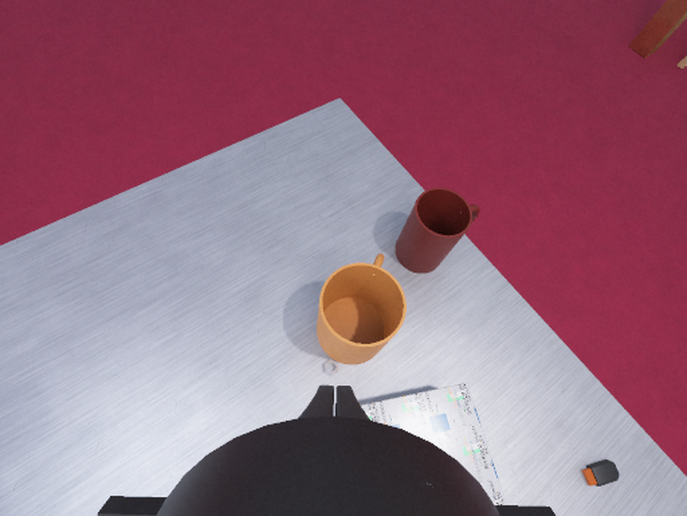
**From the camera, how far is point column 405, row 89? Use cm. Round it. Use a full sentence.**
Looking through the camera, point column 405, row 89 is about 160 cm away.

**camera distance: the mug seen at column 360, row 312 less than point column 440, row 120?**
Yep.

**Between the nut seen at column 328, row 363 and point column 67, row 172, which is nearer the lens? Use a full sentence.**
Comparing how far point column 67, row 172 and the nut seen at column 328, row 363 are from the camera, the nearer is the nut seen at column 328, row 363.

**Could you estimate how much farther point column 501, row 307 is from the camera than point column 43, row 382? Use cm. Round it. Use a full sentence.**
Depth-wise, point column 501, row 307 exceeds point column 43, row 382 by 9 cm.

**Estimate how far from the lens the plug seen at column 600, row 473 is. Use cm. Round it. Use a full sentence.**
Along the camera's viewing axis, the plug seen at column 600, row 473 is 43 cm out.

